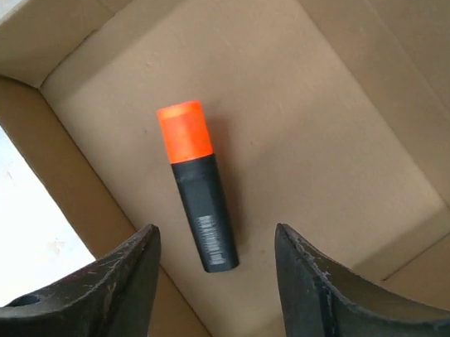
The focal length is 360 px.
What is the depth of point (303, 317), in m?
0.100
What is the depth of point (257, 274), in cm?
24.2
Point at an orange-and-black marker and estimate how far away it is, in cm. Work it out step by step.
Pixel: (181, 119)
Endpoints: (178, 104), (221, 271)
Size in pixels = √((221 - 178)² + (271 - 104)²) = 172 px
Real size ≈ 10.6 cm
Distance = focal length × real size / size in pixels = 360 × 10.6 / 172 = 22.2 cm
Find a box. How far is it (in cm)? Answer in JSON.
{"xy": [384, 90], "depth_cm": 20.5}
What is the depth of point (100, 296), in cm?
7.8
